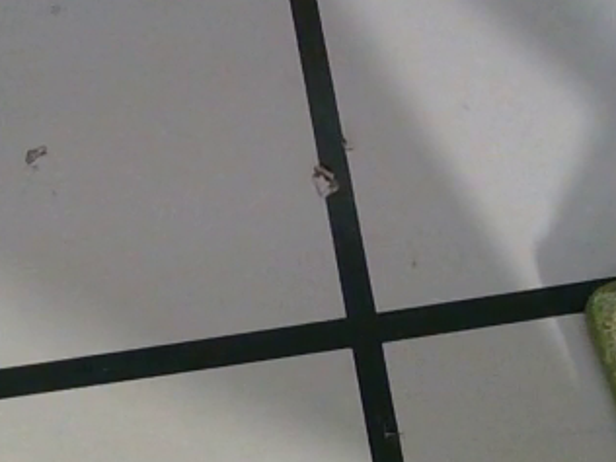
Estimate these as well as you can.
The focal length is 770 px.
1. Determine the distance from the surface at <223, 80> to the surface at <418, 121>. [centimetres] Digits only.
2.8
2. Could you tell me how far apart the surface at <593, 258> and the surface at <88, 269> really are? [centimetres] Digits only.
6.8
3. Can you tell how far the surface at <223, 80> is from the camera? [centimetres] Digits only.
11.0
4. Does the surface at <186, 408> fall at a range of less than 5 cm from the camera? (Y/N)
N
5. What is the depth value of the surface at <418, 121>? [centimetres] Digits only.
11.0
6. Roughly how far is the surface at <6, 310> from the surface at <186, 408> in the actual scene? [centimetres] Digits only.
2.8
